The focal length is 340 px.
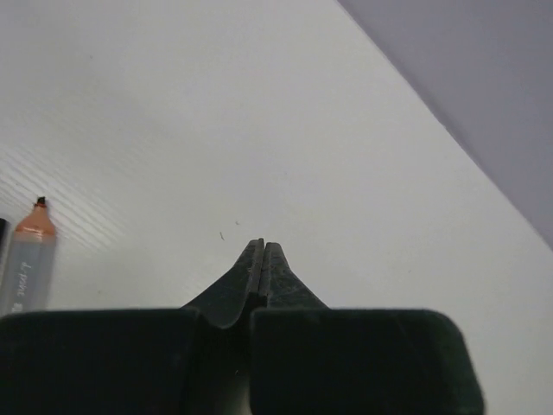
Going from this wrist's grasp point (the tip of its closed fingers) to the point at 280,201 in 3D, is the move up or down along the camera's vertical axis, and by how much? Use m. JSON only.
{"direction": "up", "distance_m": 0.026}

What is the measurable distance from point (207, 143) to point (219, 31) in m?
0.109

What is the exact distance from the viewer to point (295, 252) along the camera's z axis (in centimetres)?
31.7

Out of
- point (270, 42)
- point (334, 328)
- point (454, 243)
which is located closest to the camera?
point (334, 328)

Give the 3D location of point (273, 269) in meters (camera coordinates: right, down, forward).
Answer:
(-0.002, 0.018, 0.109)

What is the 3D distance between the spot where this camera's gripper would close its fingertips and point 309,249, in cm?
18.0

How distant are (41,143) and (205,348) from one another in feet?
0.847

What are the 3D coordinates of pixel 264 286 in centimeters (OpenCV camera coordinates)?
(-0.4, 2.1, 9.4)

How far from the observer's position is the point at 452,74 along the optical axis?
1.242 feet

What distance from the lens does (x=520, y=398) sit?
43.5 centimetres

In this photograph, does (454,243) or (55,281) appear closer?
(55,281)

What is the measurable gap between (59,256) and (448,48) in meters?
0.412

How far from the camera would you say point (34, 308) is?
0.218m

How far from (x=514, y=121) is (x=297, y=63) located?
0.847ft

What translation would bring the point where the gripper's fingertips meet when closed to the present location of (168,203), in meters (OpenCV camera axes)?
(-0.083, -0.023, 0.122)

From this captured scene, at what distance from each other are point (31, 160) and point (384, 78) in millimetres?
363

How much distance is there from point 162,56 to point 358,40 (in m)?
0.228

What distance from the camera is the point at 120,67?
26.8 centimetres

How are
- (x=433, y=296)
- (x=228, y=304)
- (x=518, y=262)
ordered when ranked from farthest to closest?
(x=518, y=262) → (x=433, y=296) → (x=228, y=304)

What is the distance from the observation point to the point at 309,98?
1.140 ft

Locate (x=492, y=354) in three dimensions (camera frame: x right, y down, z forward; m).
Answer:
(0.269, 0.179, 0.422)

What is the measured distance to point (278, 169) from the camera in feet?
1.052

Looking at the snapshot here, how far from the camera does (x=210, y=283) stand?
0.278 m

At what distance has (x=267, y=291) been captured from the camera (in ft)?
0.296

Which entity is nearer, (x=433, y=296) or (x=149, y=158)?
(x=149, y=158)

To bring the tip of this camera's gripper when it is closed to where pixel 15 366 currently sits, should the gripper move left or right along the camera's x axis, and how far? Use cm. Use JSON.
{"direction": "left", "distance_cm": 1.8}

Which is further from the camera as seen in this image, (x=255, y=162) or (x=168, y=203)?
(x=255, y=162)
